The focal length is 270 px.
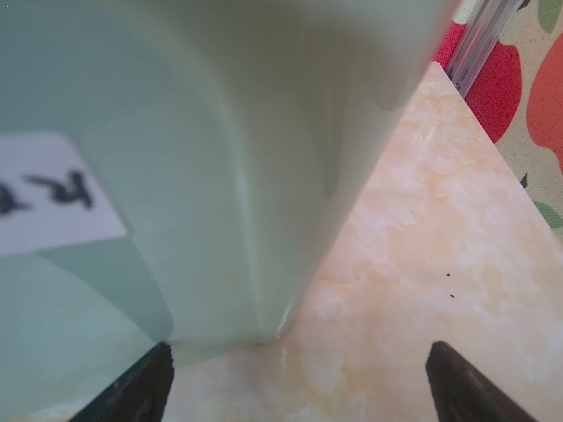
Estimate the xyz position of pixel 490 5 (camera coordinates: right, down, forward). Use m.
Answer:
(0.275, -0.254, 0.326)

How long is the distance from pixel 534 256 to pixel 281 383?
0.661ft

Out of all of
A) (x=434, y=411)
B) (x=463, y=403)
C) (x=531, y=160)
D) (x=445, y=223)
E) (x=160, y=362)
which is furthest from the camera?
(x=531, y=160)

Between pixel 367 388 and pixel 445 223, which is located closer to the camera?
pixel 367 388

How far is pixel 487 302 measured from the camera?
0.541 ft

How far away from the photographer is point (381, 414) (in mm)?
130

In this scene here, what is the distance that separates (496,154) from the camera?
0.25 metres

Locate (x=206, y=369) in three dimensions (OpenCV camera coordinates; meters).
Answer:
(-0.036, 0.073, 0.137)

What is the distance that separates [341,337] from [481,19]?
0.43 metres

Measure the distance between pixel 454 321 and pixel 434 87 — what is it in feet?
0.93

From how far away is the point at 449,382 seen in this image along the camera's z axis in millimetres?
74

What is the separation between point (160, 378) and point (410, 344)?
12.8 cm

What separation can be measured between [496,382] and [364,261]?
0.09 meters

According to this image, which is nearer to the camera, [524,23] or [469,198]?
[469,198]

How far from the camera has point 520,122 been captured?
0.30m

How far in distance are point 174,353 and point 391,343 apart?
114 millimetres

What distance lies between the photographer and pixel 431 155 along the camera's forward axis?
0.25 meters

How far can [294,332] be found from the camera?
149 mm

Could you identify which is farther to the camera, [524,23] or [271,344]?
[524,23]

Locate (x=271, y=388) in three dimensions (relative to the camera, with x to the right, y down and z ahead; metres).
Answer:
(-0.004, 0.082, 0.134)

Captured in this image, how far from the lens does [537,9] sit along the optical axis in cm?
28.6

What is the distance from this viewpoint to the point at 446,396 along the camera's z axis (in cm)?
7.7

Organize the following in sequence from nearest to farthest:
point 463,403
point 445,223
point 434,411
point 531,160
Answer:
point 463,403
point 434,411
point 445,223
point 531,160
